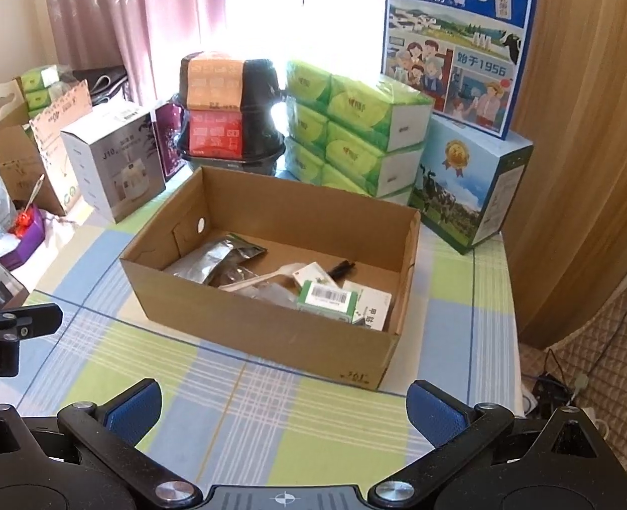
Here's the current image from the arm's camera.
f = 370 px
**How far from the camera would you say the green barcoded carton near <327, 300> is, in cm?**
~36.4 cm

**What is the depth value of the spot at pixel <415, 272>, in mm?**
~593 mm

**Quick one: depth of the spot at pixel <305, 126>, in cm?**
~64.9 cm

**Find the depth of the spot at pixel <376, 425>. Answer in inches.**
~16.3 in

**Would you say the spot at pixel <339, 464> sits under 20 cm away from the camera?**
no

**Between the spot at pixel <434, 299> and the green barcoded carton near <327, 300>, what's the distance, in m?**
~0.259 m

